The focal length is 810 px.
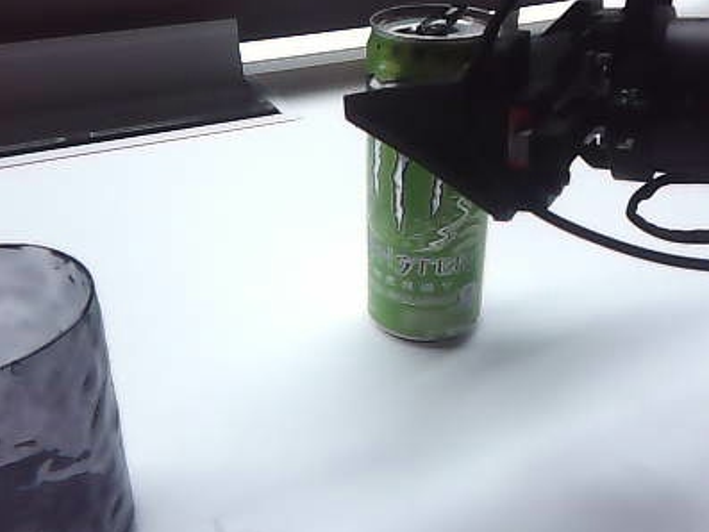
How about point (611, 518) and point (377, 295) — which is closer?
point (611, 518)

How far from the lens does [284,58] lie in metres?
0.78

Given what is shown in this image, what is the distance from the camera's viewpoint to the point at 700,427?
332mm

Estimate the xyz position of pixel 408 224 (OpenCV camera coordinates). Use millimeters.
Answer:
(24, -18, 354)

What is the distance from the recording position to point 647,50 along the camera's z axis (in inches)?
10.50

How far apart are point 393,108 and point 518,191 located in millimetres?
59

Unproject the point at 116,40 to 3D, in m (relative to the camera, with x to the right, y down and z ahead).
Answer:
(-0.188, -0.179, 0.647)

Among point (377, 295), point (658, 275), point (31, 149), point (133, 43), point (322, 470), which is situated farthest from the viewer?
point (133, 43)

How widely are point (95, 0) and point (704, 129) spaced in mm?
528

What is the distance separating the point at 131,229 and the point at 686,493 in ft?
1.09

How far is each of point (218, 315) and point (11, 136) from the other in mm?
293

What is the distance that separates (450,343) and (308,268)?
0.10 meters

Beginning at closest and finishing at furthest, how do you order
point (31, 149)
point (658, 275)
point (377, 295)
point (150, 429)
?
point (150, 429), point (377, 295), point (658, 275), point (31, 149)

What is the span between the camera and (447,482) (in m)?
0.31

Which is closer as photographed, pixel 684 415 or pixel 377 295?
pixel 684 415

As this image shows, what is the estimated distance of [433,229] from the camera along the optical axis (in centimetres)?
35.3

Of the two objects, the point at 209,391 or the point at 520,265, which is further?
the point at 520,265

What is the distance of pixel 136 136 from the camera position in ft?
1.99

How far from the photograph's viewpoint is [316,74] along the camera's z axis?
732mm

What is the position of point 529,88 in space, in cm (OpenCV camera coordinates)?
(6.0, -6.1, 27.8)

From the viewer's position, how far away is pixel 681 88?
10.41 inches

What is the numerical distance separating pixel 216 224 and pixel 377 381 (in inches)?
6.91

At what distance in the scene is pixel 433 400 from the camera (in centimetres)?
34.8
